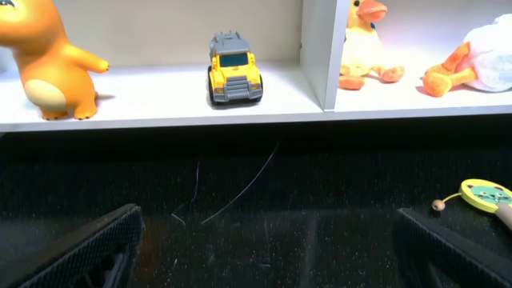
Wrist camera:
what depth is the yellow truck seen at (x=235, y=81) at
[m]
That's 0.309 meters.
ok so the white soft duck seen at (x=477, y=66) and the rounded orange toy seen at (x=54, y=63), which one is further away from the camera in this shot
The white soft duck, it's more distant.
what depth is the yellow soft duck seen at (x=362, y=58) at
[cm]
Estimated at 37.9 centimeters.
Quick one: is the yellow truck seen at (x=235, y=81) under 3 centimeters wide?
no
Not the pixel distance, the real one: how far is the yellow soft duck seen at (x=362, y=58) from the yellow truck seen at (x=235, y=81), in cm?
~20.1 centimeters
